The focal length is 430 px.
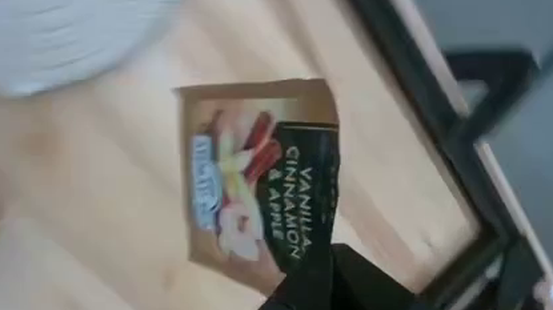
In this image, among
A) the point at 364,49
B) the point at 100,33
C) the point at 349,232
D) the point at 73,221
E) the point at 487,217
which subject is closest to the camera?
the point at 100,33

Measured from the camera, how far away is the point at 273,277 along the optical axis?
0.124 meters

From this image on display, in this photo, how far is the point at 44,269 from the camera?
0.891 ft

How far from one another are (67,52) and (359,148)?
0.205m

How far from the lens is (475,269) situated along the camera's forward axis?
377 mm

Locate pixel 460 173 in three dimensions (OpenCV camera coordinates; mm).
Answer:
(152, 16, 353)

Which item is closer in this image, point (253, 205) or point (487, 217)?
point (253, 205)

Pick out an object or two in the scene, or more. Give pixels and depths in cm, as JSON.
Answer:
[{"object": "tea sachet", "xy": [257, 188], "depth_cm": 12.3}]

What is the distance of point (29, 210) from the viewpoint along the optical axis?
0.263m

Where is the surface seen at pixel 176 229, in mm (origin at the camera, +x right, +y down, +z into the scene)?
(-68, 51, 295)

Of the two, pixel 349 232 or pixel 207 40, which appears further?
pixel 349 232

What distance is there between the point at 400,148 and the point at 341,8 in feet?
0.382

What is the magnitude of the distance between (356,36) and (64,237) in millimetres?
238

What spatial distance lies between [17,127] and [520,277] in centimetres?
42.2

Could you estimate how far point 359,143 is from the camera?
1.086ft

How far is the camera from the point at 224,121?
132 millimetres

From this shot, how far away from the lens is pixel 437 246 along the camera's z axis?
0.377m

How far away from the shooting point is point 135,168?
28.0 centimetres
